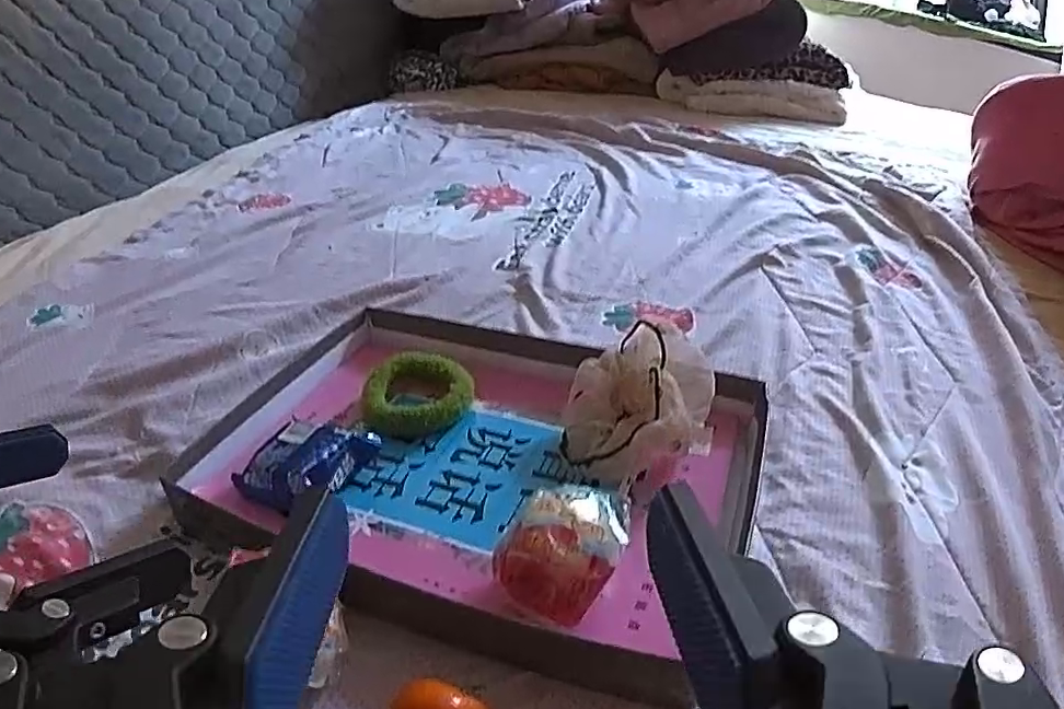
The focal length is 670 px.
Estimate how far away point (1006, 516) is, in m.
0.310
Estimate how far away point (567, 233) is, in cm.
67.5
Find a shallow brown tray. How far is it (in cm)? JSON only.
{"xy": [756, 449], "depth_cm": 37.1}
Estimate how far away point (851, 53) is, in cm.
237.1
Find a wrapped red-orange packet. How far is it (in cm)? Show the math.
Position in the image: (565, 553)
Opposite edges: (511, 522), (610, 577)
Apparent size = √((610 - 511)² + (577 - 522)²) = 113 px
True size ≈ 5.0 cm
Depth = focal length · true size / apparent size = 670 · 5.0 / 113 = 29.6 cm
